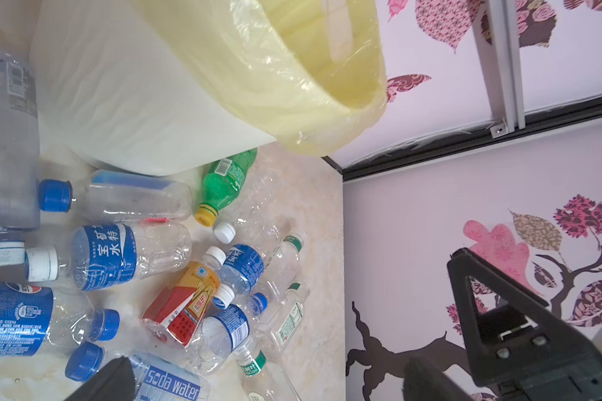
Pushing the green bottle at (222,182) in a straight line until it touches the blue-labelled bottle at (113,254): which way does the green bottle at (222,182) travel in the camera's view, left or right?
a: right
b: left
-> b
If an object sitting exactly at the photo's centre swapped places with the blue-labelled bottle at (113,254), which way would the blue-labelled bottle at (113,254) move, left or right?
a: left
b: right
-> b
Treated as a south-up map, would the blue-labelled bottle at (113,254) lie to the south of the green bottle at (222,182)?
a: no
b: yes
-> a
